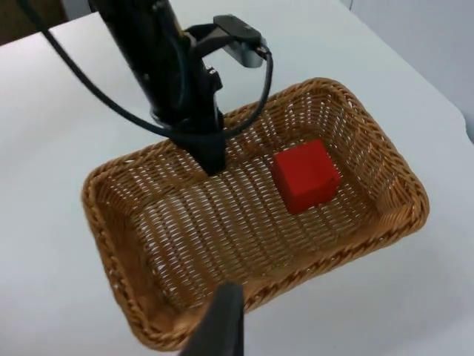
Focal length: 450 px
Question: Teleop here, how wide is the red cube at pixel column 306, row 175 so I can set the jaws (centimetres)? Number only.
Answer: 7.4

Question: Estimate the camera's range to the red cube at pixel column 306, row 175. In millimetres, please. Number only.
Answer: 517

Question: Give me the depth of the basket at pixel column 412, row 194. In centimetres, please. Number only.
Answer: 46.3

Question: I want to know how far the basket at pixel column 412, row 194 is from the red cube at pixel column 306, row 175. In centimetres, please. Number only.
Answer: 11.5

